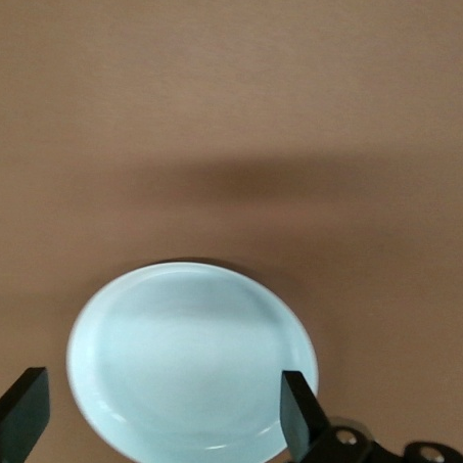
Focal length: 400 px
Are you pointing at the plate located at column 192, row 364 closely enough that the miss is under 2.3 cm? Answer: No
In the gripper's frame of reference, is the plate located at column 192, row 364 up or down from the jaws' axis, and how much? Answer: Down 2 in
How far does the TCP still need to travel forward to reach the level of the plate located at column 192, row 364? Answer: 5 in
